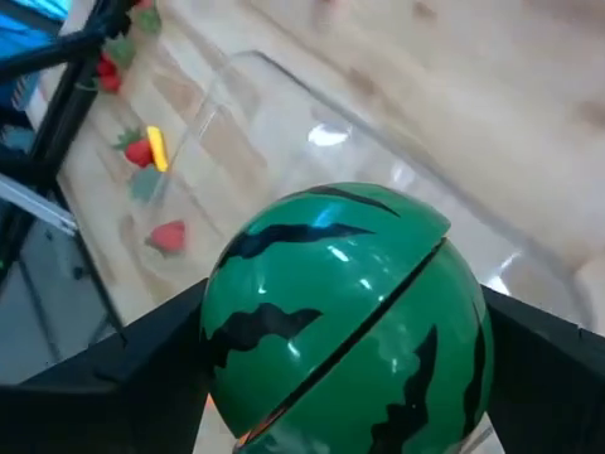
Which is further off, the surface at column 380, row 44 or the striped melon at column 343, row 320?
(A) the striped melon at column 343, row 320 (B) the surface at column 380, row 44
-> B
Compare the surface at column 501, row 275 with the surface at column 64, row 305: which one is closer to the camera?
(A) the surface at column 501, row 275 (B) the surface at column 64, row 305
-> A
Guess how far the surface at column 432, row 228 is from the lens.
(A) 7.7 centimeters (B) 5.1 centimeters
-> A
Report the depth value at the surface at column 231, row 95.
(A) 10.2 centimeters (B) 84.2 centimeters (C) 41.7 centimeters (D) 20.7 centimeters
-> C
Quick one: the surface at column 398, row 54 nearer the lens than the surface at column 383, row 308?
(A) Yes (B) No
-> B
